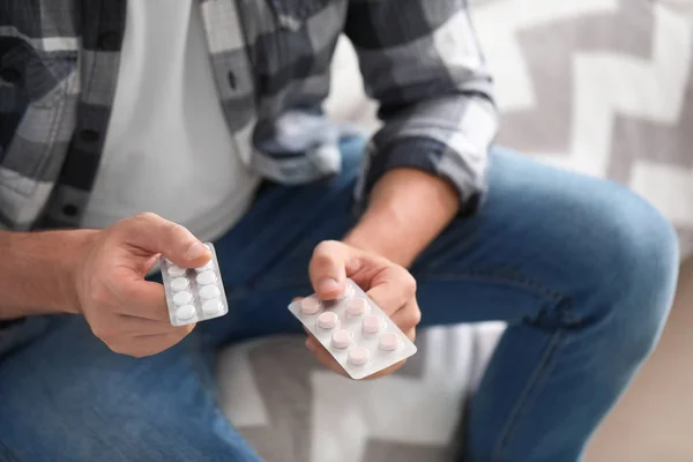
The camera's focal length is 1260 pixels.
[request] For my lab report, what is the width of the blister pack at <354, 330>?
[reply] approx. 4.5 cm
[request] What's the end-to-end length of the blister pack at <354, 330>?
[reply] approx. 7.8 cm
